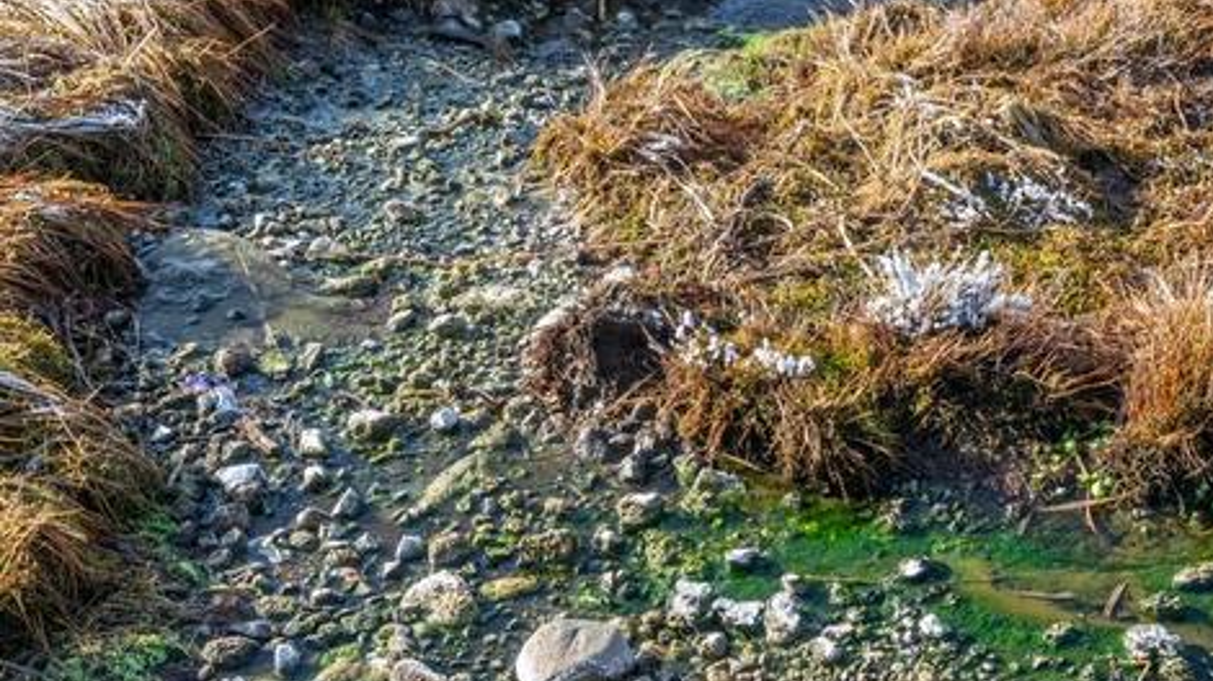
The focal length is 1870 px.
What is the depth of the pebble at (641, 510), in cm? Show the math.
Edges: (615, 507), (666, 507)
Real size ≈ 13.6 cm
Size in the image = 666 - 615 = 51 px
Distance from the camera = focal length * real size / size in the image = 1870 * 13.6 / 51 = 498.7 cm
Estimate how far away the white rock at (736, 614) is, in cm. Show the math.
Edges: (713, 612), (763, 617)
Real size ≈ 12.4 cm
Size in the image = sqrt((763 - 713)^2 + (617 - 612)^2) = 50 px
Distance from the camera = focal length * real size / size in the image = 1870 * 12.4 / 50 = 463.8 cm
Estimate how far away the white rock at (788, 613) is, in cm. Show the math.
Edges: (784, 589), (784, 643)
Real size ≈ 13.4 cm
Size in the image = 643 - 589 = 54 px
Distance from the camera = focal length * real size / size in the image = 1870 * 13.4 / 54 = 464.0 cm
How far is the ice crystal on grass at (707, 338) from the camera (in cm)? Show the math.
Edges: (679, 312), (737, 360)
Real size ≈ 21.7 cm
Size in the image = sqrt((737 - 679)^2 + (360 - 312)^2) = 75 px
Distance from the camera = focal length * real size / size in the image = 1870 * 21.7 / 75 = 541.1 cm
